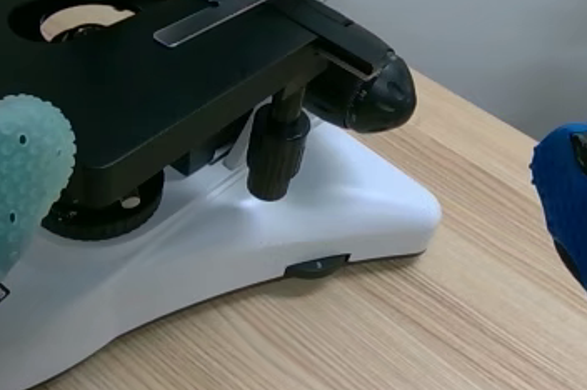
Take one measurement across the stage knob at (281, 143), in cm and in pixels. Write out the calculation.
Actual size ~ 2.6 cm
Edge pixels: (251, 135), (304, 149)
Size in the image = sqrt((304 - 251)**2 + (149 - 135)**2) = 55 px
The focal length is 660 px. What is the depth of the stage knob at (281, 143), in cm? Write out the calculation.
Distance from the camera = focal length * actual size / size in the image = 660 * 2.6 / 55 = 31.2 cm
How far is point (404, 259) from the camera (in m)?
0.437
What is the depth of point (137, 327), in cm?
33.9
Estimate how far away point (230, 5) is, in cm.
26.6
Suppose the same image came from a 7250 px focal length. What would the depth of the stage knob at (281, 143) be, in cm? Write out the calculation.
Distance from the camera = focal length * actual size / size in the image = 7250 * 2.6 / 55 = 342.7 cm
